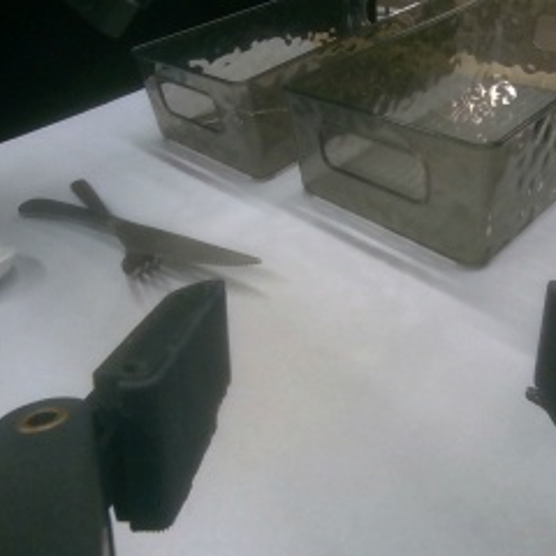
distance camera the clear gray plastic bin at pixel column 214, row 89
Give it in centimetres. 35.1
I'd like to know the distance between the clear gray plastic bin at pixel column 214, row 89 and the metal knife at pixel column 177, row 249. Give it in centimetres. 11.8
